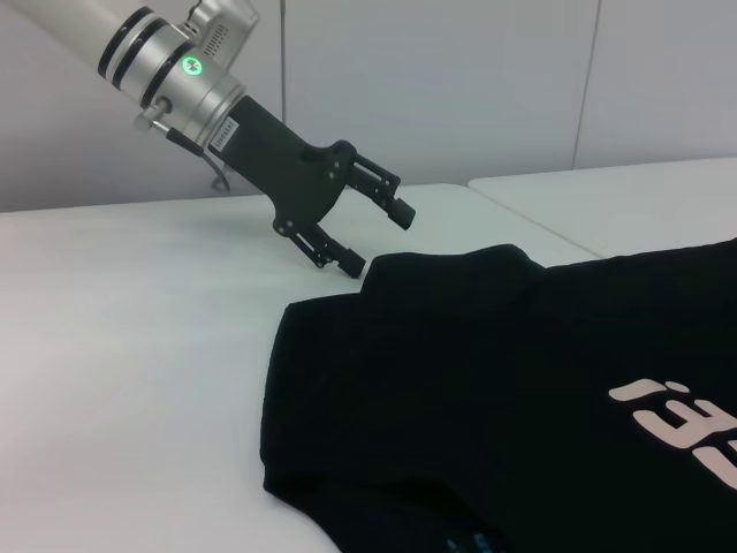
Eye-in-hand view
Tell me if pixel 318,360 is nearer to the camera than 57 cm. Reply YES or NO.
YES

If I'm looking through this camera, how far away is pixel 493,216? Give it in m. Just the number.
0.706

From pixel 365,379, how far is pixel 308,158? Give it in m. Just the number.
0.178

